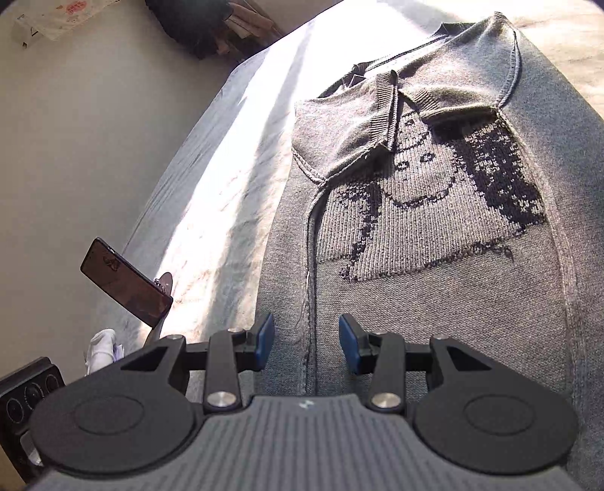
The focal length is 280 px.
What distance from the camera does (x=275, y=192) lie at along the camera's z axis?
32.2 centimetres

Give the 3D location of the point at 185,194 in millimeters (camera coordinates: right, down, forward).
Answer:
(-287, -137, 628)

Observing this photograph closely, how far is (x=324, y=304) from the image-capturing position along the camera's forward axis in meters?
0.191

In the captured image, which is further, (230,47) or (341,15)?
(230,47)

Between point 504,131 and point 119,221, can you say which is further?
point 119,221

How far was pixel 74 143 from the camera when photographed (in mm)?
1173

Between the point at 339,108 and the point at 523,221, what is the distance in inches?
10.48

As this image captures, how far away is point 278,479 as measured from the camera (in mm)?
36

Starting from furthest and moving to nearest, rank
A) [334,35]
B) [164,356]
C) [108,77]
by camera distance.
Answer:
[108,77]
[334,35]
[164,356]

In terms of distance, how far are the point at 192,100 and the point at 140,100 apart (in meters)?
0.437

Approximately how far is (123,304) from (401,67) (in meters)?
0.515

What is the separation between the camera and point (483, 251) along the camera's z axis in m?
0.130

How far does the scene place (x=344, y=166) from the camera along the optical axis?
24.2 centimetres

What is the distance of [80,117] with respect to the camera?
1.192 m

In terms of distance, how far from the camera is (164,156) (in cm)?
163.8

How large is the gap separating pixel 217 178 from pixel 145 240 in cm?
38.2

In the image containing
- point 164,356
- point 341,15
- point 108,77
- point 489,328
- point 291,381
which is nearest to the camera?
point 164,356

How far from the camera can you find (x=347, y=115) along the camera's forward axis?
0.962 ft

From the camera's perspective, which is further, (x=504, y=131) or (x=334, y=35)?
(x=334, y=35)

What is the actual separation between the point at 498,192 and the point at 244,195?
0.316 meters

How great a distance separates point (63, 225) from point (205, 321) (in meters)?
1.488

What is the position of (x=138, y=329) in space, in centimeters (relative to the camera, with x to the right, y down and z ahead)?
(-30.0, 14.2, 43.4)

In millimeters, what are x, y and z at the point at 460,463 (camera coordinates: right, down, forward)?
(29, 40, 35)
